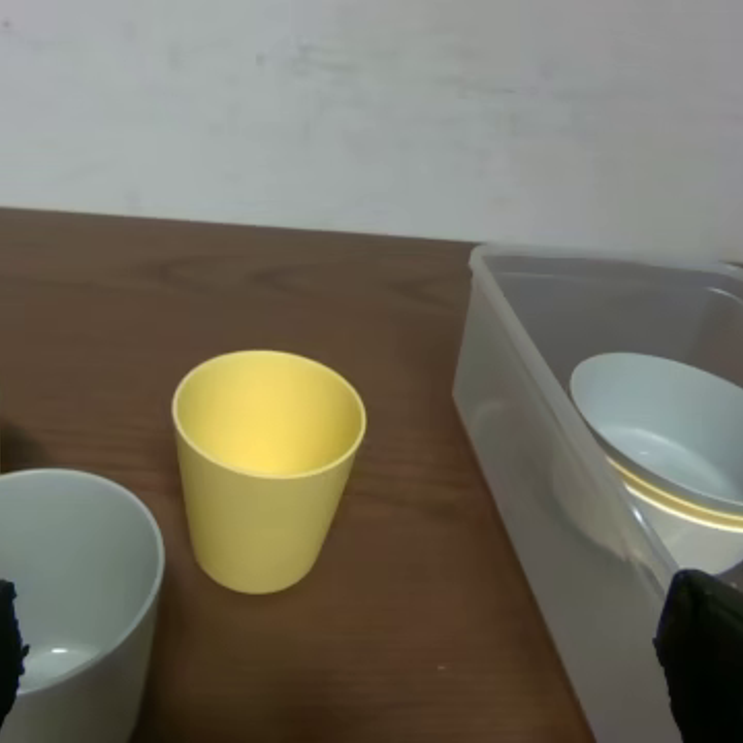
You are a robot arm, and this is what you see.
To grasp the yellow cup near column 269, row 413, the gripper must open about 0.061 m.
